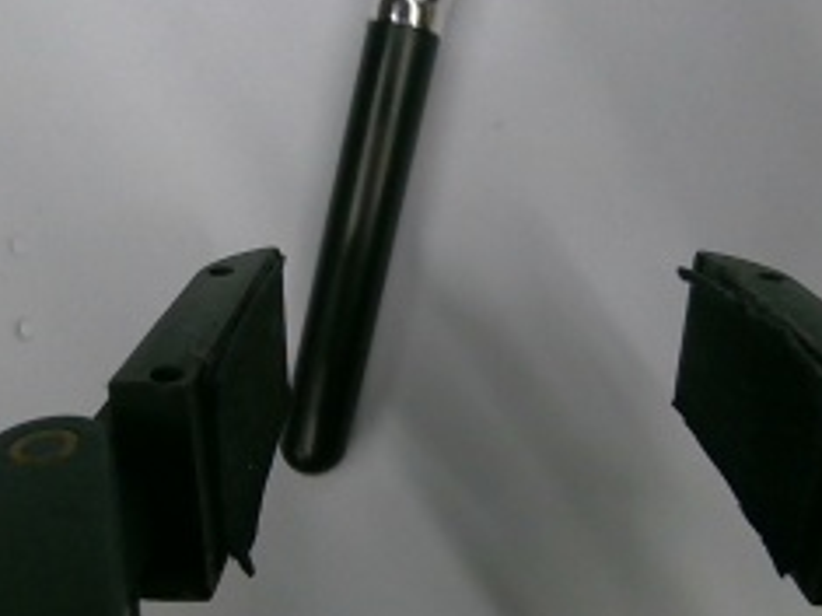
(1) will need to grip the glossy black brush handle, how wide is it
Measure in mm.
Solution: 10mm.
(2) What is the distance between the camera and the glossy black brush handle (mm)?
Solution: 119mm.
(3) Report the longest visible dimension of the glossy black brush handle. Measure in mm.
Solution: 74mm.
